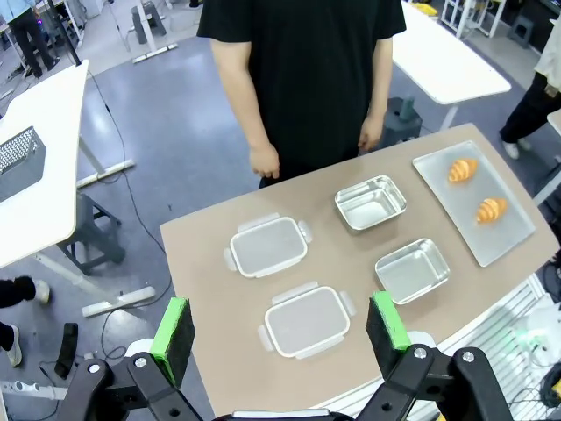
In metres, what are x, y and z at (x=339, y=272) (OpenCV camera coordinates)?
(0.152, 0.146, 0.797)

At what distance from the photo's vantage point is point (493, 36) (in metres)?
3.216

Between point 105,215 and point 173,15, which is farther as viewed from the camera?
point 173,15

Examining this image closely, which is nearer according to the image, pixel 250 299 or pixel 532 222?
pixel 250 299

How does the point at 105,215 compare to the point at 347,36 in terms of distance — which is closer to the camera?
the point at 347,36

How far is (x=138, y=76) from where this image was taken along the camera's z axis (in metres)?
2.720

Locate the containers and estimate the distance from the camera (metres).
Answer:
[370, 202], 0.900 metres

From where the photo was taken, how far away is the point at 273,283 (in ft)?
2.584

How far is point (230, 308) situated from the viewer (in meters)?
0.758

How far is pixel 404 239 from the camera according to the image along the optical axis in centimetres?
83.8

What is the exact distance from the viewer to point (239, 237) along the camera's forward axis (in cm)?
84.7

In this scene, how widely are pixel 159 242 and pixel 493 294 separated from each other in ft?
5.656

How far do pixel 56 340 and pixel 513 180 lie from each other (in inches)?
97.27

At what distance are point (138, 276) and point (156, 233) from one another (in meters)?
0.292

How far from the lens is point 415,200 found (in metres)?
0.898

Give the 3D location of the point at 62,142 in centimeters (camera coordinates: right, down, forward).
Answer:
(-90.4, -30.2, 108.1)

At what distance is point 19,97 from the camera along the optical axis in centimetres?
131.6

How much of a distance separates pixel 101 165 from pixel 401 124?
2018mm
